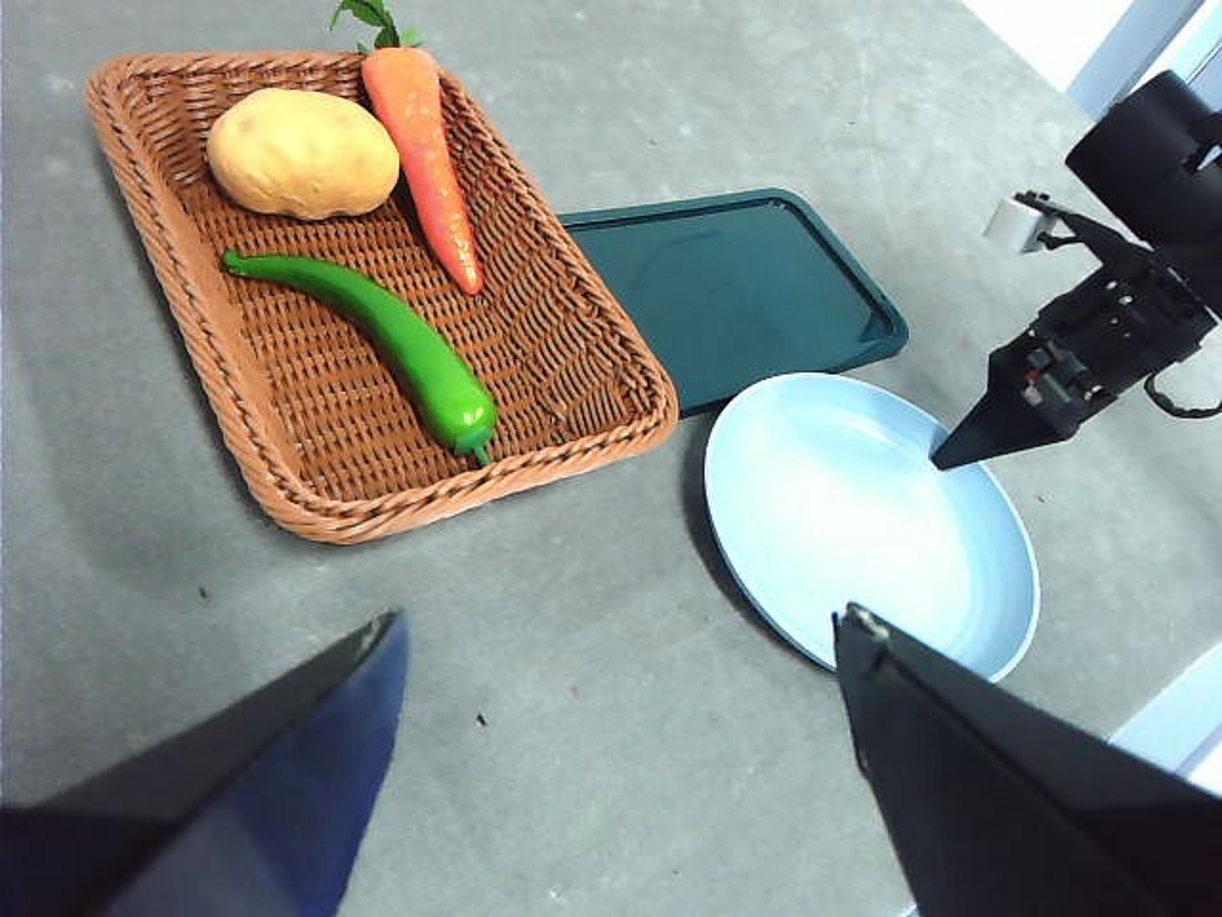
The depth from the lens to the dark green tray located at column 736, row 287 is 571 mm.
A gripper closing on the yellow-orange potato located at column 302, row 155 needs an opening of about 62 mm.
